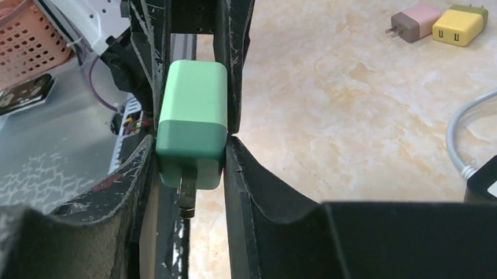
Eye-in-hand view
### With x increasing rightward in the image, would sorting the list [the yellow plug at pixel 459,25, the green plug at pixel 190,141] by ascending x leave it unchanged?
[A] no
[B] yes
[A]

### With one ping from a sonar on the camera, would it pick up the echo off the yellow plug at pixel 459,25 after the one off the green plug at pixel 190,141?
[A] yes
[B] no
[A]

### Which way should I slide the picture under the crop box to centre the yellow plug at pixel 459,25, left or right?
[A] left
[B] right
[A]

